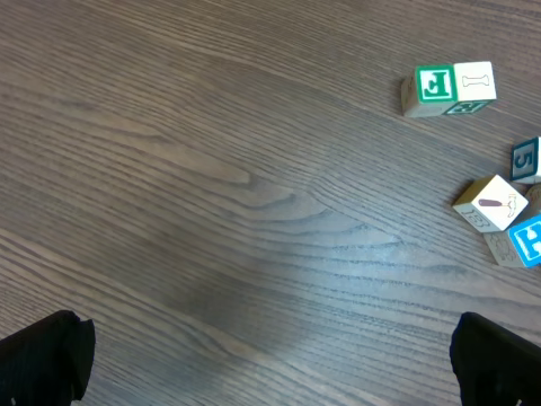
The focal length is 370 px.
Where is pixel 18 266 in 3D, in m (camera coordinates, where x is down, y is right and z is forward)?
(0.052, -0.203, 0.286)

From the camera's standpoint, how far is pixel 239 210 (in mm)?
296

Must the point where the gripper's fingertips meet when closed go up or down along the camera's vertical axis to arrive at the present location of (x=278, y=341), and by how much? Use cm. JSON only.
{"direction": "down", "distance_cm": 7.3}

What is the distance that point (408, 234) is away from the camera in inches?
11.66

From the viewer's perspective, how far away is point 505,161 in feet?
1.004

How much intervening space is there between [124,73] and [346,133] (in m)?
0.196

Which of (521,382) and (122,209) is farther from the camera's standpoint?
(122,209)

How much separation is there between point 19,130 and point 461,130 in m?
0.372

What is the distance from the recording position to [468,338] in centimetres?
8.9

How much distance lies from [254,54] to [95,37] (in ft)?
0.460

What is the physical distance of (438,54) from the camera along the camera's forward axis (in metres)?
0.318

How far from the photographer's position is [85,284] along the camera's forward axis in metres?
0.285

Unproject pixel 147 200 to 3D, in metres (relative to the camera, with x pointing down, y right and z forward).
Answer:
(-0.002, -0.101, 0.295)

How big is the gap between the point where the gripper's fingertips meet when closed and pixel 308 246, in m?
0.201

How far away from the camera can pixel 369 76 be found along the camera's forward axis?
314 millimetres

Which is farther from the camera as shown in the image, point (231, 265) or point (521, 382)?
point (231, 265)

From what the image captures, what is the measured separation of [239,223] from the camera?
29.4cm

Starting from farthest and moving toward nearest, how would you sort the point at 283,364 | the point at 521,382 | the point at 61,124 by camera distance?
the point at 61,124 → the point at 283,364 → the point at 521,382

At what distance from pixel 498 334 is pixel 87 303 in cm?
28.6

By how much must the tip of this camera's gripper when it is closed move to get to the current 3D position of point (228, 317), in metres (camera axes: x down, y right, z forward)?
(0.055, -0.029, 0.189)

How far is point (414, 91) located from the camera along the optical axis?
0.936ft

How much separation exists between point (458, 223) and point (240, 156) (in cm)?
18.4

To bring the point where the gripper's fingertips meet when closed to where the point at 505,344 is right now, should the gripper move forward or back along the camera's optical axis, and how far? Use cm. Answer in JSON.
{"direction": "back", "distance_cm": 1.8}

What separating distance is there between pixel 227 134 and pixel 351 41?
5.31 inches

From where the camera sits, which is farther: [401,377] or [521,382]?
[401,377]

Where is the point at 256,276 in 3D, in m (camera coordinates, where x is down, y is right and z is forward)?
(0.058, -0.011, 0.289)

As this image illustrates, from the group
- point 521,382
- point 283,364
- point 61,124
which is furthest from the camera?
point 61,124
